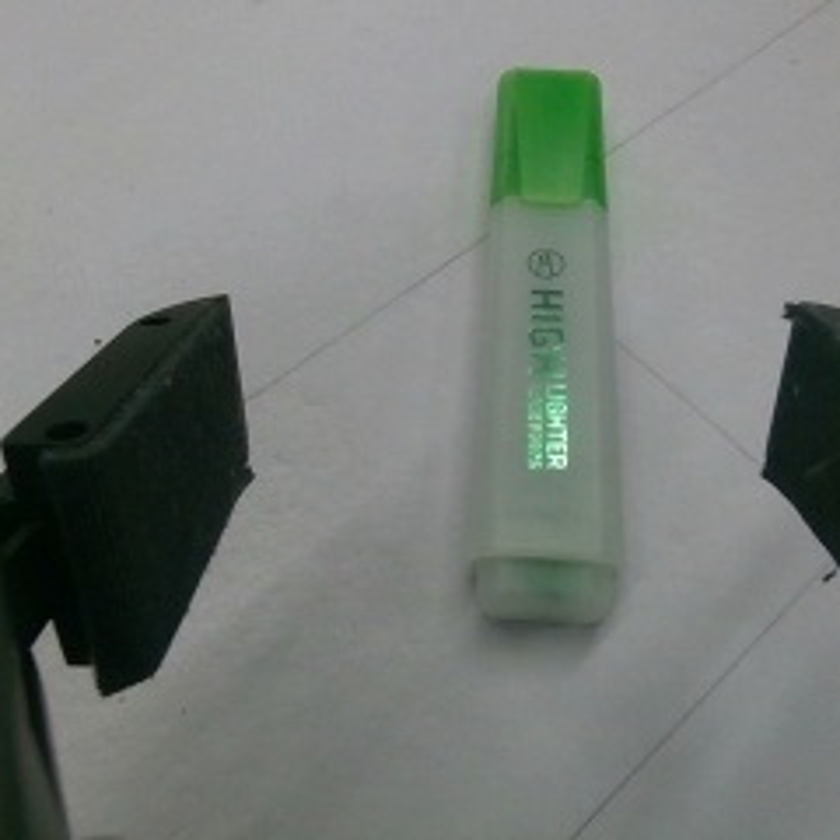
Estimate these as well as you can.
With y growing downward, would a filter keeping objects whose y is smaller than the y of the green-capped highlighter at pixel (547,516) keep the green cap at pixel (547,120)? Yes
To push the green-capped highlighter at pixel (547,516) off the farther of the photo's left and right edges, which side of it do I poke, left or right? Right
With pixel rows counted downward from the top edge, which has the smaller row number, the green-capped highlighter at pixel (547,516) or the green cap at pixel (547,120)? The green cap
